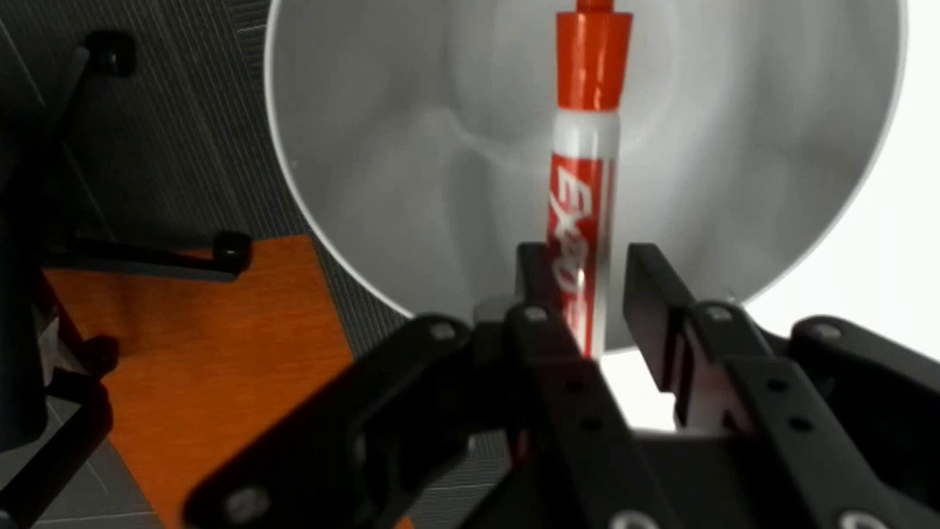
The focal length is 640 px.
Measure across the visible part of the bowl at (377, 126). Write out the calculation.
Physical span ≈ 17.5 cm
Opposite edges: (270, 124), (889, 124)
Apparent span = 889 - 270 = 619 px
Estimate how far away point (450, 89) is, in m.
0.246
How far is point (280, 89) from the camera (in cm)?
18.3
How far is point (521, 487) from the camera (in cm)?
8.6
